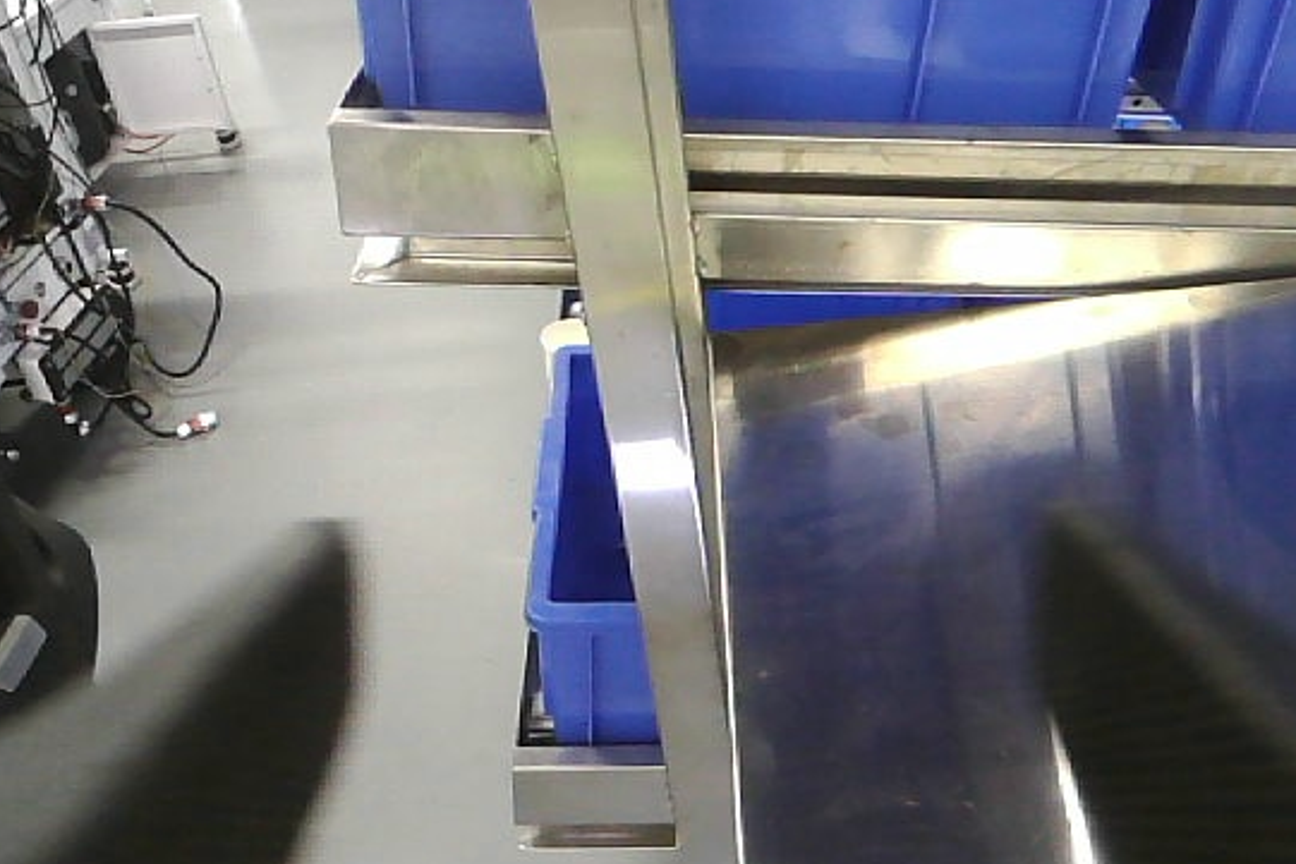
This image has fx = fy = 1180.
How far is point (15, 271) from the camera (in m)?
1.723
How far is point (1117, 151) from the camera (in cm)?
65.8
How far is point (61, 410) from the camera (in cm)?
180.1
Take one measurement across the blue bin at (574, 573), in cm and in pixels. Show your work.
Actual span ≈ 29.0 cm
Endpoints: (547, 421), (606, 743)
Span in pixels = sqrt((606 - 547)^2 + (743 - 421)^2) = 327 px
